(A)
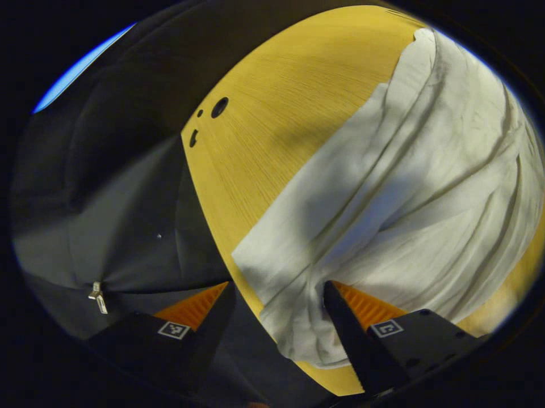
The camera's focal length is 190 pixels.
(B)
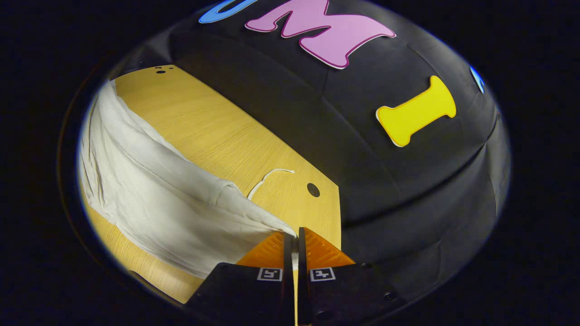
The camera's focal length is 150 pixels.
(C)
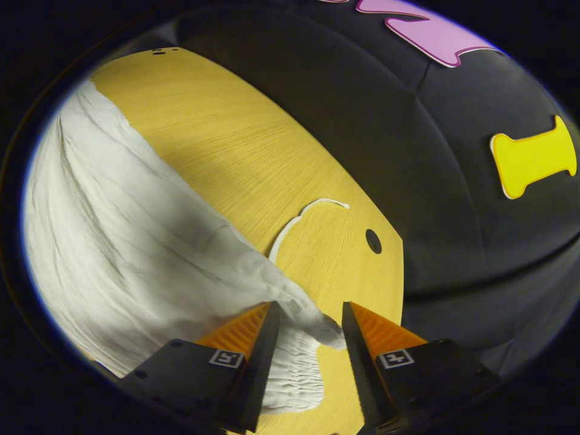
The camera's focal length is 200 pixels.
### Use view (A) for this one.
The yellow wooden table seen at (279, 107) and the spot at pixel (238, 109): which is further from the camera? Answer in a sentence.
The more distant is the spot at pixel (238, 109).

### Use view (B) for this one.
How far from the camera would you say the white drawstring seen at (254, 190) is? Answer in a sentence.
I'd estimate 293 millimeters.

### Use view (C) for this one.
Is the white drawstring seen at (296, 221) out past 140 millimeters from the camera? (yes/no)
Yes

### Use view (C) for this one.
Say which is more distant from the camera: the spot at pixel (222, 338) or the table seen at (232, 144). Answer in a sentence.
It would be the table seen at (232, 144).

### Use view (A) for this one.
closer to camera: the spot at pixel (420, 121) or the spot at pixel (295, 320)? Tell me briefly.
Going with the spot at pixel (420, 121).

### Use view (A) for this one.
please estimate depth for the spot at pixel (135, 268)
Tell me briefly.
Maybe 354 millimeters.

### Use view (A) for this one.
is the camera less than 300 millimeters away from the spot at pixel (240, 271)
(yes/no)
Yes

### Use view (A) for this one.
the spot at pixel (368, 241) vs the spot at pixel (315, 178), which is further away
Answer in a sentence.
It's the spot at pixel (315, 178).

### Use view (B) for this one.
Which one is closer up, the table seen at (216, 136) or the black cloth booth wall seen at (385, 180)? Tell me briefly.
Should be the table.

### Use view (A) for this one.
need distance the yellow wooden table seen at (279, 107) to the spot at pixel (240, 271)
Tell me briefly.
roughly 228 millimeters

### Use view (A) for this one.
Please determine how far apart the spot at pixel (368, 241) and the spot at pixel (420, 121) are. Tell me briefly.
Estimated: 120 millimeters.

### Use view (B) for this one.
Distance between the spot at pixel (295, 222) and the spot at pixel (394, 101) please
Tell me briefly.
Best guess: 442 millimeters.

